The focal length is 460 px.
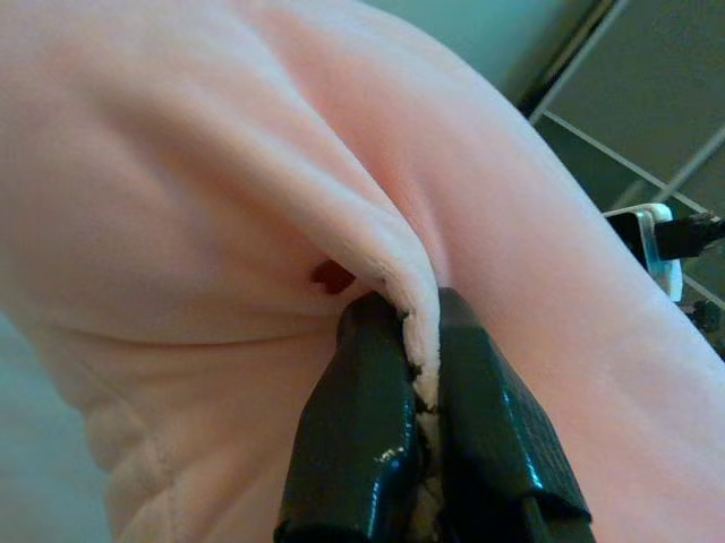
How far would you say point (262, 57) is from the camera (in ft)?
0.302

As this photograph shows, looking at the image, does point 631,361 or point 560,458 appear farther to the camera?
point 631,361

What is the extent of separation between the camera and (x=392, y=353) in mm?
66

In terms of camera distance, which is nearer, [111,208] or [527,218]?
[111,208]

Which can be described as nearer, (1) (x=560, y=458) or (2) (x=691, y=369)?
(1) (x=560, y=458)

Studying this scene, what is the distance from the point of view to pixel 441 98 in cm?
10.1

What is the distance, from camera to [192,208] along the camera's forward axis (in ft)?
0.271

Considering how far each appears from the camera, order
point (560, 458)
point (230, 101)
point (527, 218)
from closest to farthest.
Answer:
point (560, 458), point (230, 101), point (527, 218)

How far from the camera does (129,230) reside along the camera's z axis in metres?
0.082

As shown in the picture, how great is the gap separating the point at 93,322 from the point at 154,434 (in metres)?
0.029

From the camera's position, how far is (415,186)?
0.313ft

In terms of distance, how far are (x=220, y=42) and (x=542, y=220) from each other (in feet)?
0.253

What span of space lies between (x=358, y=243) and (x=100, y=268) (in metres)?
0.052

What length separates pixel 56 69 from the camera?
8.3cm

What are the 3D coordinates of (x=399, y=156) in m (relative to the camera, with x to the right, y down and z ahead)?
(0.006, -0.024, 0.096)

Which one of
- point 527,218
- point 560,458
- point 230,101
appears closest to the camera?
point 560,458

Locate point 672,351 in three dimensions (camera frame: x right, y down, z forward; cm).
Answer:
(7.1, 1.8, 10.8)

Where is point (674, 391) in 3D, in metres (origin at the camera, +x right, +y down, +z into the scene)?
(0.069, 0.027, 0.104)

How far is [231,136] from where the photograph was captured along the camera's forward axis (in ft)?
0.255

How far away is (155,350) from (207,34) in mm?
66

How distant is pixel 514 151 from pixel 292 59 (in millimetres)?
54

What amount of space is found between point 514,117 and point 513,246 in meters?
0.037

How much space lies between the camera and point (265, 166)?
0.077 meters
